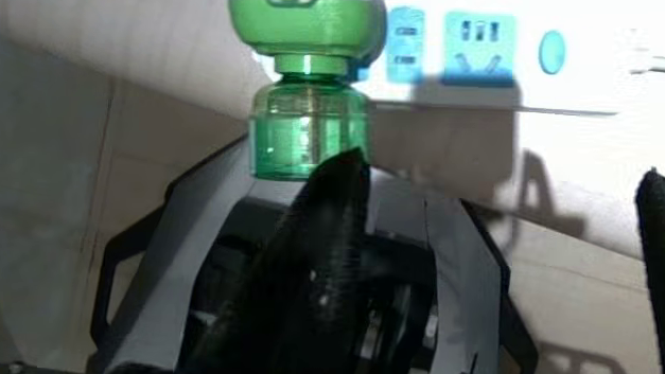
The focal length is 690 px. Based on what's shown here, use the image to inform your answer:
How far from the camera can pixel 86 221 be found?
120.0 centimetres

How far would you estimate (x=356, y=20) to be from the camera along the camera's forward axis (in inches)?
10.67

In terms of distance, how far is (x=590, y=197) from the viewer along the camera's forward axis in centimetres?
32.5

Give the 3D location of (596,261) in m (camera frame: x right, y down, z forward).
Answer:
(0.420, 0.118, 1.051)

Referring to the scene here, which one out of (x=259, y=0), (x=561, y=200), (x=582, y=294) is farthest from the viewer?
(x=582, y=294)

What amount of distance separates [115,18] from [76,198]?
88.8 centimetres

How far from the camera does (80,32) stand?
0.38 m

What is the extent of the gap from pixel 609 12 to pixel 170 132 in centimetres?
91.3

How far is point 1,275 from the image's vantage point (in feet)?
4.12

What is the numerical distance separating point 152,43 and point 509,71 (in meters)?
0.18

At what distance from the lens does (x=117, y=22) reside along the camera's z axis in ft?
1.21

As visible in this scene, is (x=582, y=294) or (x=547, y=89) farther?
(x=582, y=294)

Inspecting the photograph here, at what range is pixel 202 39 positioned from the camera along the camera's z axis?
0.36 m

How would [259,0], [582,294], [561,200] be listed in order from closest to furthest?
[259,0]
[561,200]
[582,294]

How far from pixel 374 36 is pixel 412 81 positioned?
36 millimetres

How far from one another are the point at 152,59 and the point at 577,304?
0.88 m

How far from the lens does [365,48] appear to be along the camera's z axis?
0.28 m

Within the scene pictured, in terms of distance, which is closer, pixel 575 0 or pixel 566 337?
pixel 575 0

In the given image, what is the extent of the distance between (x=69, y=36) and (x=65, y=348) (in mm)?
980

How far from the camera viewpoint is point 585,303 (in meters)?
1.06

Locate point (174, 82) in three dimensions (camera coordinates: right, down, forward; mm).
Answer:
(-77, -52, 369)

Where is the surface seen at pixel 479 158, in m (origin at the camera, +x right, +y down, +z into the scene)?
(0.073, -0.014, 0.337)

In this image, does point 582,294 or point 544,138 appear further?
point 582,294
